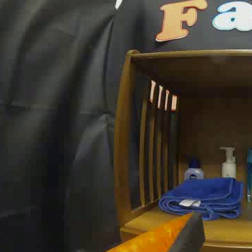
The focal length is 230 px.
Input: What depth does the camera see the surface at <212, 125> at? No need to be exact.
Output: 31 in
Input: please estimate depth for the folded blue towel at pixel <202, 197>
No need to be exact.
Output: 21 in
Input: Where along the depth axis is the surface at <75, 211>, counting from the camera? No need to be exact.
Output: 46 in
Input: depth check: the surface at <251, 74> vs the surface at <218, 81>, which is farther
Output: The surface at <218, 81>
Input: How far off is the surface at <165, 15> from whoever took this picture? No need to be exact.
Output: 56 in
